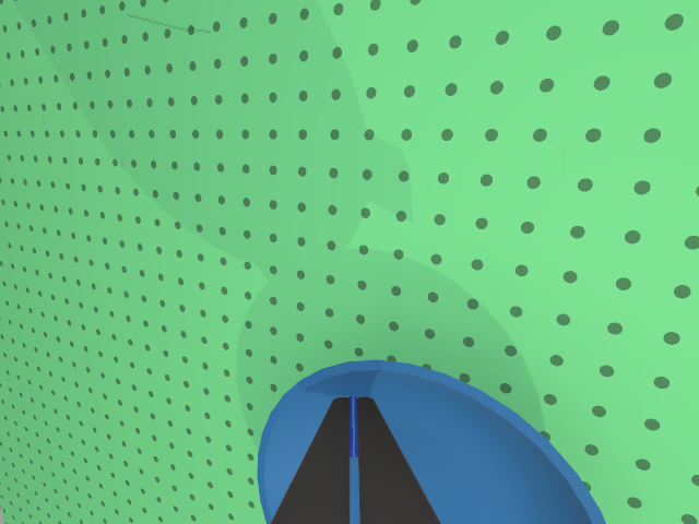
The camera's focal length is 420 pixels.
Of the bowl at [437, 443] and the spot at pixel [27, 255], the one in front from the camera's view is the bowl at [437, 443].
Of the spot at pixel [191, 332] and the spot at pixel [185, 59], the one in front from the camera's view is the spot at pixel [185, 59].
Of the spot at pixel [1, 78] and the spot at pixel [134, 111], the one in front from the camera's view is the spot at pixel [134, 111].
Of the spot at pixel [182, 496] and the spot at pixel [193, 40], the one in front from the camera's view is the spot at pixel [193, 40].
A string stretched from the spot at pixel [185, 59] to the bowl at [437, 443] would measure 16 cm.
